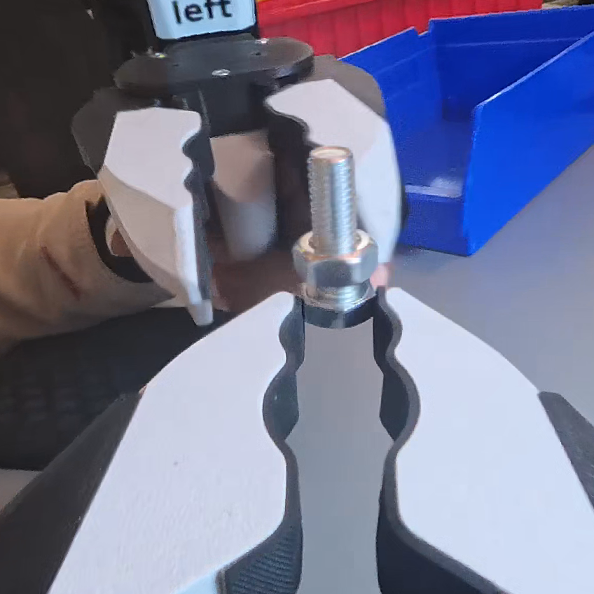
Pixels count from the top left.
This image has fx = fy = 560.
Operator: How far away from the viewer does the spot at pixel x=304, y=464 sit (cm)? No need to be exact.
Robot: Approximately 26 centimeters.
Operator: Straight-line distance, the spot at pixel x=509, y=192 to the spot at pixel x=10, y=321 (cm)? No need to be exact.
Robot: About 34 centimeters apart.
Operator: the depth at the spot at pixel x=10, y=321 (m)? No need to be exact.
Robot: 0.38 meters from the camera.
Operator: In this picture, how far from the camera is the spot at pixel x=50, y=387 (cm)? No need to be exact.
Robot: Somewhere near 33 centimeters.
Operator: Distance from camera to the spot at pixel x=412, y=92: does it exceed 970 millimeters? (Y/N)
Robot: N
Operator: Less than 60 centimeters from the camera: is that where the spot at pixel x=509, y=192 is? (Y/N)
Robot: Y
